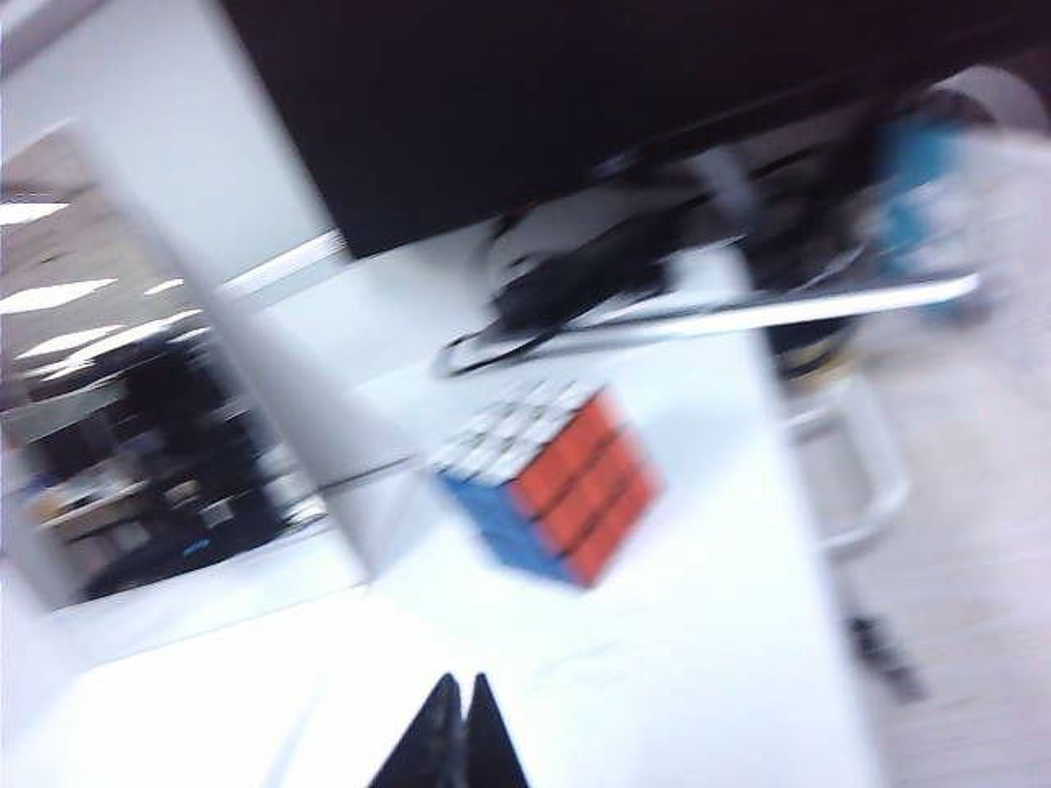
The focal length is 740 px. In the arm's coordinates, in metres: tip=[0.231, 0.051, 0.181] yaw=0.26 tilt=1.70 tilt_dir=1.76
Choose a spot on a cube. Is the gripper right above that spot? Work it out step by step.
Cube: at (550, 483)
Spot straight below the gripper: below the image
Error right in the image ≈ -0.018 m
Error up in the image ≈ 0.156 m
Image right, in the arm's axes = (cos(yaw), sin(yaw)) = (cos(0.26), sin(0.26)) = (0.966, 0.257)
Image up, in the arm's axes = (-sin(yaw), cos(yaw)) = (-0.257, 0.966)
Move = error right * image right + error up * image up = -0.018 * (0.966, 0.257) + 0.156 * (-0.257, 0.966) = (-0.057, 0.146) m
Goal = tip + move = (0.231, 0.051) + (-0.057, 0.146) = (0.174, 0.197) m
Length of the move = sqrt((-0.057)^2 + 0.146^2) = 0.157 m
Lined up (within 0.02 m)? 0.157 >= 0.02, so no
